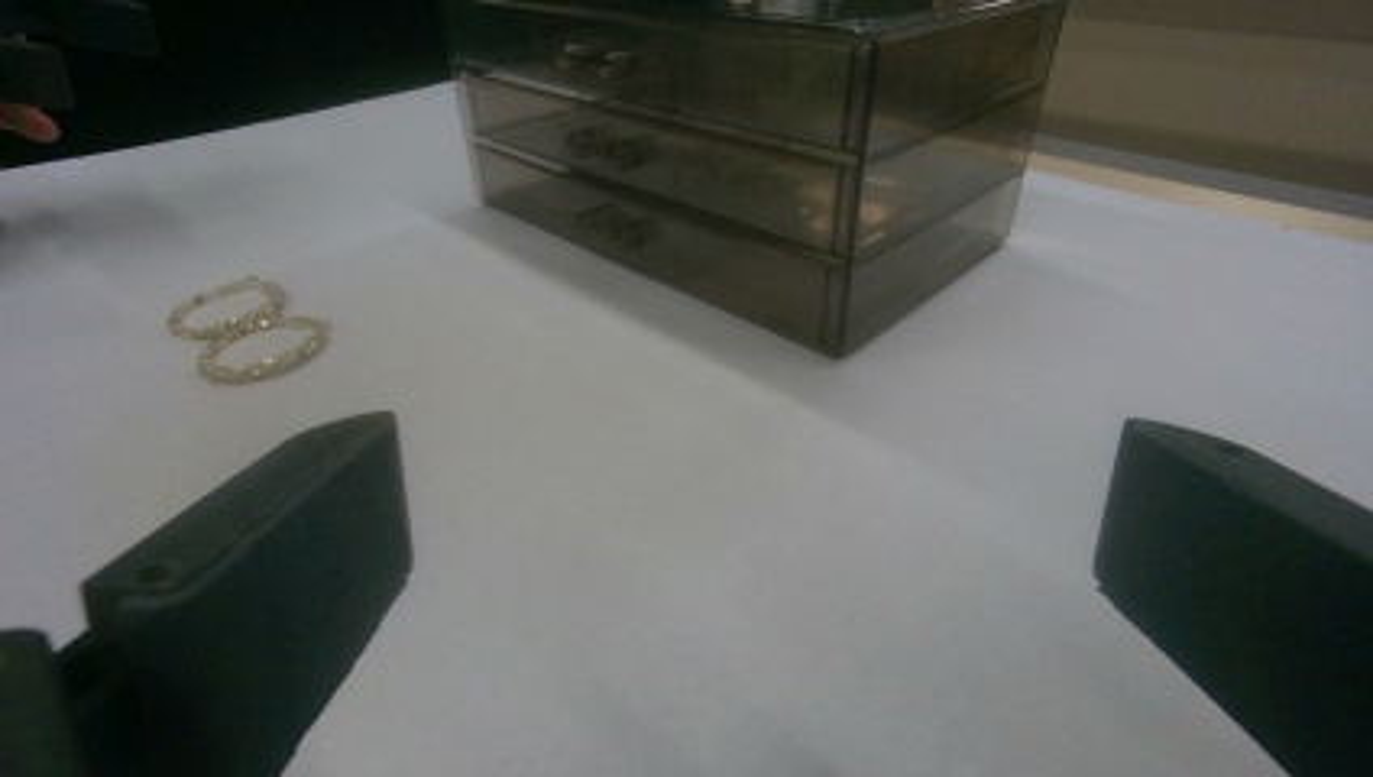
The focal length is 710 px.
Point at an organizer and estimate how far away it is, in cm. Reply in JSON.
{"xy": [746, 147], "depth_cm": 23.6}
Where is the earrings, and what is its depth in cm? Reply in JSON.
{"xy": [247, 331], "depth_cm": 27.6}
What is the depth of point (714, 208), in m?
0.260
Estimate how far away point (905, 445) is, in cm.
21.4
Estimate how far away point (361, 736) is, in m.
0.142
